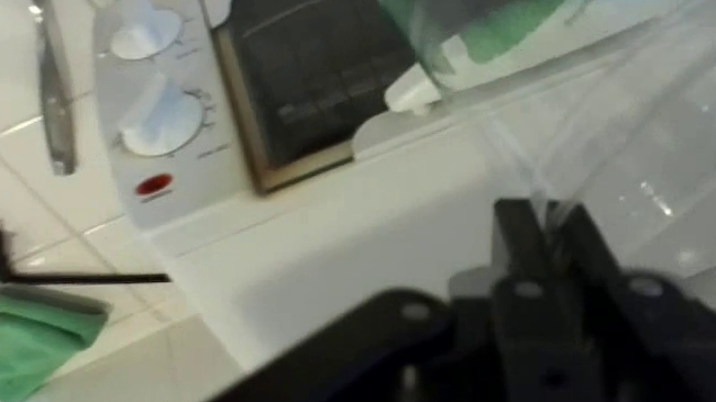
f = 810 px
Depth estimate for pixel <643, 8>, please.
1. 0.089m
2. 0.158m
2

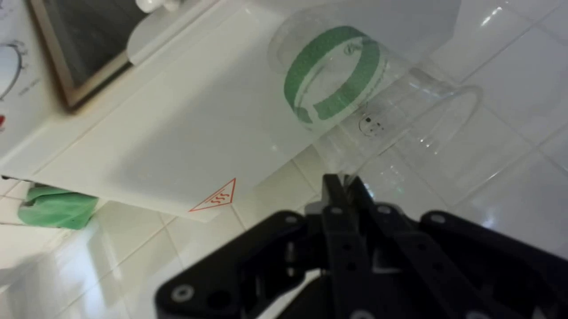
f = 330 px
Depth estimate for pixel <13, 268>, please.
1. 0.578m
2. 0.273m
1

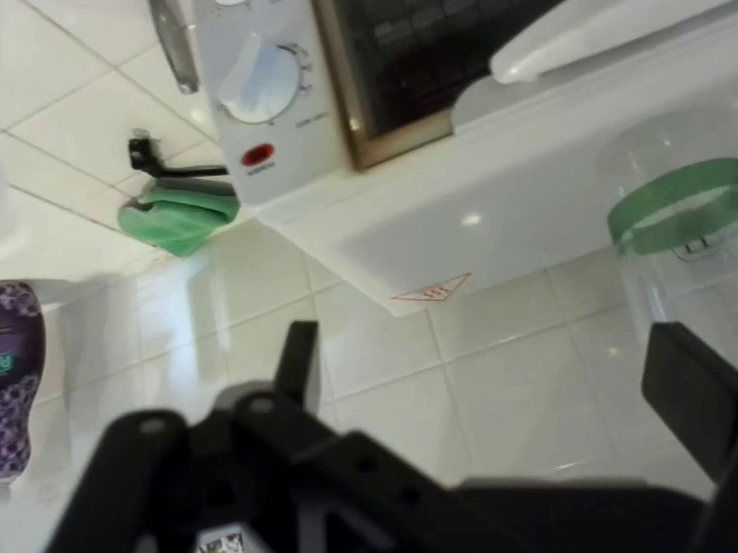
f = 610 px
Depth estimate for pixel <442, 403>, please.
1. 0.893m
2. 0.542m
2

